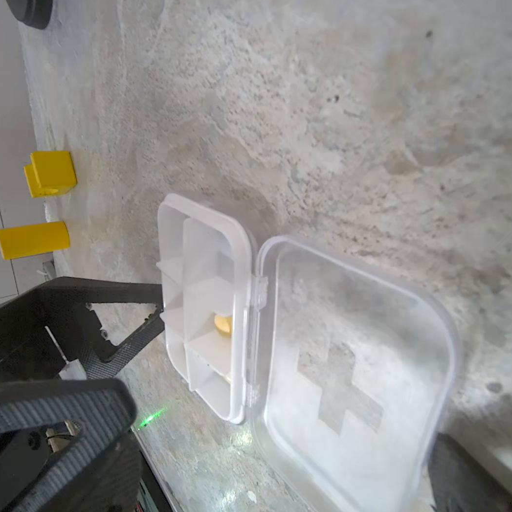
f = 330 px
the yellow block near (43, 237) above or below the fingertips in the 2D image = above
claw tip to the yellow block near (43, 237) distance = 385 millimetres
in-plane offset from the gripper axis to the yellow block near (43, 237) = left 264 millimetres, down 55 millimetres
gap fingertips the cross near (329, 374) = 36 millimetres
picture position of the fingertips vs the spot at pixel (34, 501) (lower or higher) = higher
